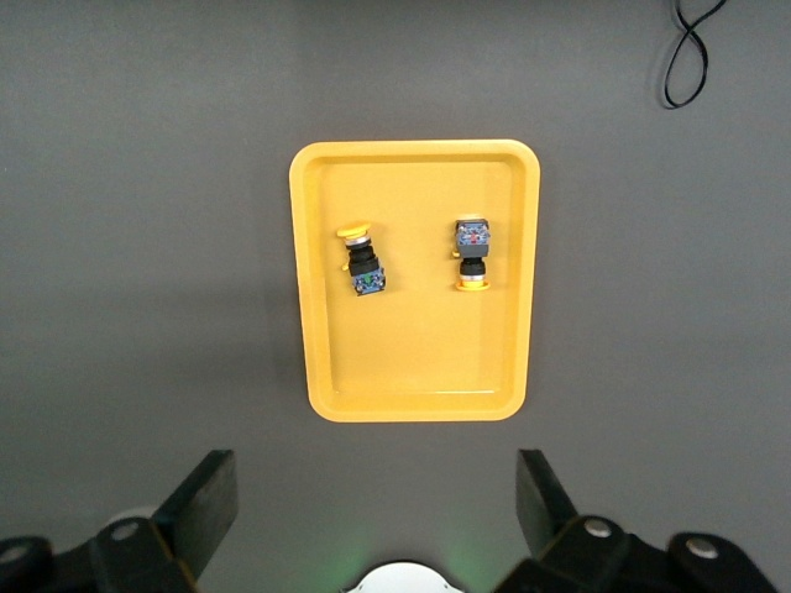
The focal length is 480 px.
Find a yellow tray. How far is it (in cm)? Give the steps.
Location: (422, 349)
Edges: (414, 141), (418, 420)
Span in pixels = √((418 - 414)² + (420 - 141)²) = 279 px
True span ≈ 33.1 cm
Distance from the camera = focal length · true span / span in pixels = 480 · 33.1 / 279 = 56.9 cm
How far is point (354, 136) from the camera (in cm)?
52.1
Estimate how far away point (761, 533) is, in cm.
67.1
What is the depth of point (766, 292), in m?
0.56
